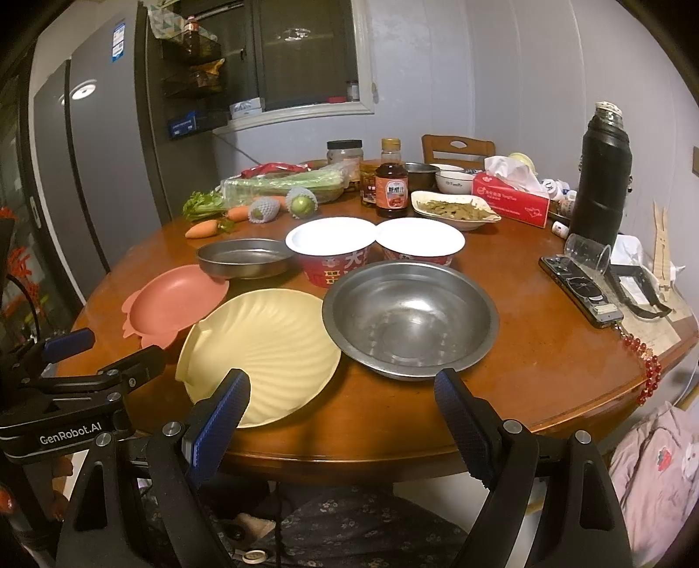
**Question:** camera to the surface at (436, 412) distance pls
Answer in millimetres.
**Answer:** 179 millimetres from the camera.

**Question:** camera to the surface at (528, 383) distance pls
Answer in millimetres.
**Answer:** 184 millimetres from the camera.

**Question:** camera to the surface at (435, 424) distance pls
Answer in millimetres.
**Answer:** 171 millimetres from the camera.

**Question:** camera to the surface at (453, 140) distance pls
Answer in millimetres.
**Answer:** 1130 millimetres from the camera.

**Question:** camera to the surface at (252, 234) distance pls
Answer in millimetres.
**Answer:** 470 millimetres from the camera.

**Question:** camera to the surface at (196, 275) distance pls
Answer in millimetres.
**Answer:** 326 millimetres from the camera.

